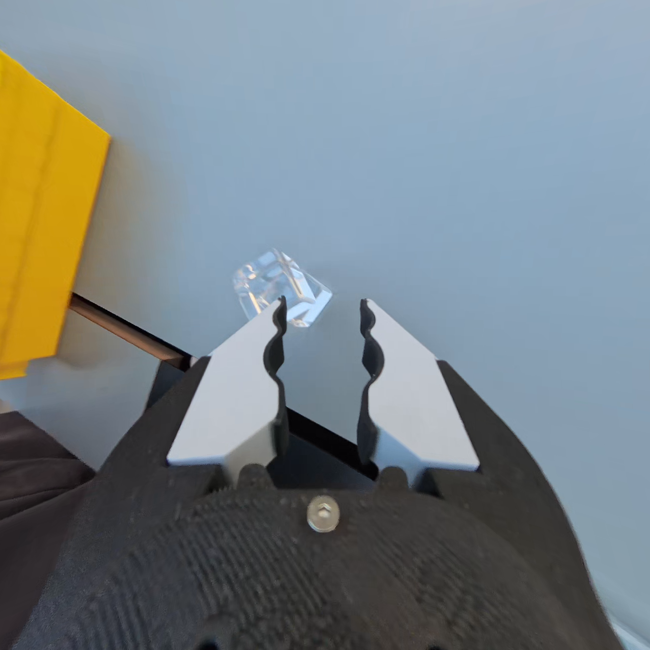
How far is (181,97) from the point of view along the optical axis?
27.9 centimetres

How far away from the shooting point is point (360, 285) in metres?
0.231

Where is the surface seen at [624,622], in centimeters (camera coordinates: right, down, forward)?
(19.6, 19.5, 17.9)

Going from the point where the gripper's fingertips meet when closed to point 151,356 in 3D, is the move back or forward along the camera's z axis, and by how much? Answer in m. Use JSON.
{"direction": "forward", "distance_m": 0.139}

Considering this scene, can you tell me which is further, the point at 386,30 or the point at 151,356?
the point at 151,356

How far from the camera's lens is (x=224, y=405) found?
0.076m

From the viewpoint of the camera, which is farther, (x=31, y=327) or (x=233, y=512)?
(x=31, y=327)

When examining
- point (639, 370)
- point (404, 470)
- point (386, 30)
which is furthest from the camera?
point (386, 30)

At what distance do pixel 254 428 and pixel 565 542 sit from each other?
6.6 cm

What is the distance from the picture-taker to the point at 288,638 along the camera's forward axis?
0.037 m

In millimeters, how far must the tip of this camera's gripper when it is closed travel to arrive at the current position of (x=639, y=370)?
212

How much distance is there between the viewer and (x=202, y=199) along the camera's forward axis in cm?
27.3

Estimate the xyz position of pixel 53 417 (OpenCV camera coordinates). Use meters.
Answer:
(-0.331, 0.112, 0.332)

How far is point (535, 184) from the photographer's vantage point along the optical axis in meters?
0.196

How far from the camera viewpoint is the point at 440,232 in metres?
0.213

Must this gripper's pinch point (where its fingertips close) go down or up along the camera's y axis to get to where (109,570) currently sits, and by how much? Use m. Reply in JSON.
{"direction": "down", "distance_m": 0.055}

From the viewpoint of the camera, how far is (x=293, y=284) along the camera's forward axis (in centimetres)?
16.8

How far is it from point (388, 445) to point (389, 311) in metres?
0.165

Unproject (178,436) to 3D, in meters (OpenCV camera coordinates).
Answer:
(-0.036, 0.027, 0.067)

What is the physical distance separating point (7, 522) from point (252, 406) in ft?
0.990

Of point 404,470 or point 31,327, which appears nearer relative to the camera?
point 404,470

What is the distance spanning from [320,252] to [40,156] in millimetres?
276

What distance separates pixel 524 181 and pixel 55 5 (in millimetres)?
559

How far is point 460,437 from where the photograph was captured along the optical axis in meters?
0.067

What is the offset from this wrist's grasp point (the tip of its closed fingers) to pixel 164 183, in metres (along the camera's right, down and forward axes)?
(-0.169, -0.133, 0.133)

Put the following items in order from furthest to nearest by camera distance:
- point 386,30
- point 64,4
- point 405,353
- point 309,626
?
point 64,4 → point 386,30 → point 405,353 → point 309,626

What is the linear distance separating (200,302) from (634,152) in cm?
35.5
